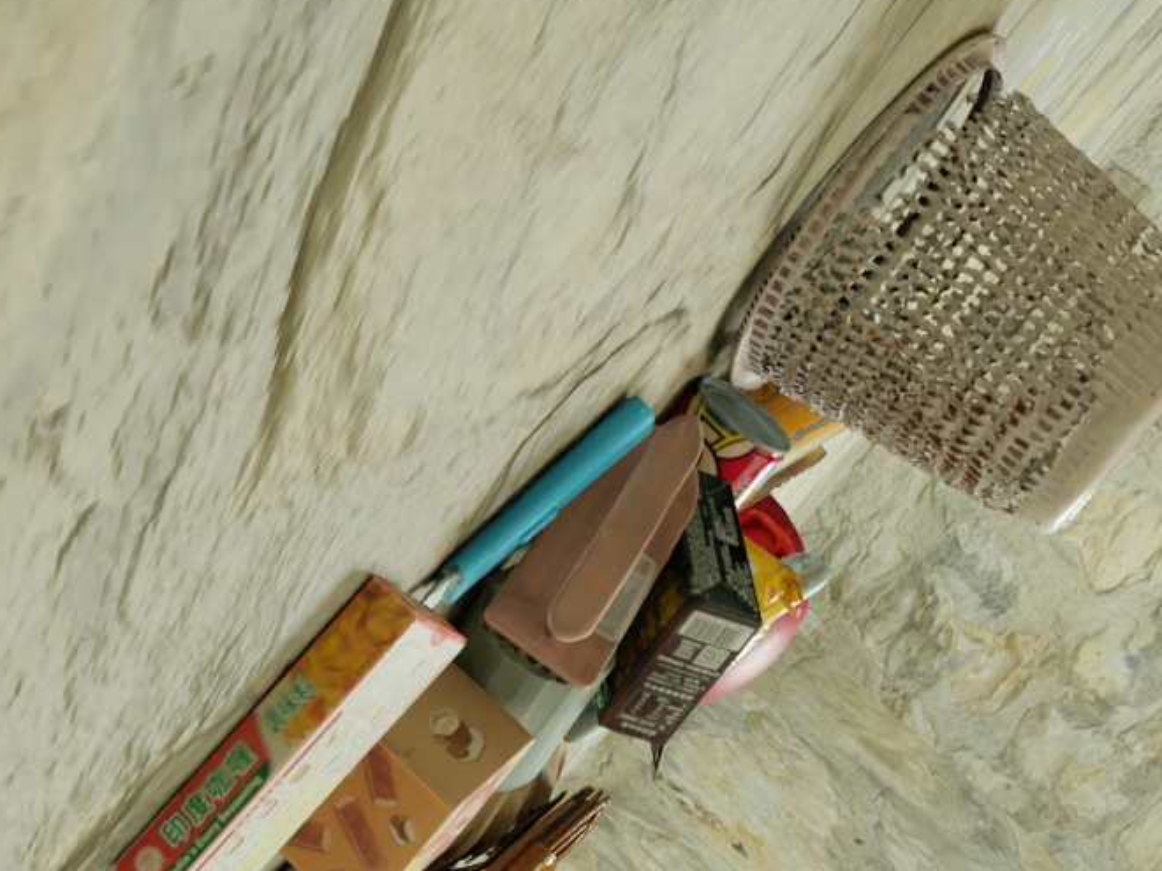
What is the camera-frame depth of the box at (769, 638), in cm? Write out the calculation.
Edge pixels: (774, 496), (581, 746)
Actual size across the view ≈ 21.0 cm
Size in pixels = √((774 − 581)² + (746 − 496)²) = 316 px
Focal length ≈ 1620 px
Depth = focal length × actual size / size in pixels = 1620 × 21.0 / 316 = 107.7 cm
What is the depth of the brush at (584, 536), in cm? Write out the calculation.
Edge pixels: (694, 416), (532, 658)
Actual size across the view ≈ 14.3 cm
Size in pixels = √((694 − 532)² + (658 − 416)²) = 291 px
Depth = focal length × actual size / size in pixels = 1620 × 14.3 / 291 = 79.6 cm
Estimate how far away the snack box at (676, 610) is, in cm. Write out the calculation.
Edge pixels: (724, 481), (606, 729)
Actual size across the view ≈ 14.9 cm
Size in pixels = √((724 − 606)² + (729 − 481)²) = 275 px
Depth = focal length × actual size / size in pixels = 1620 × 14.9 / 275 = 87.8 cm
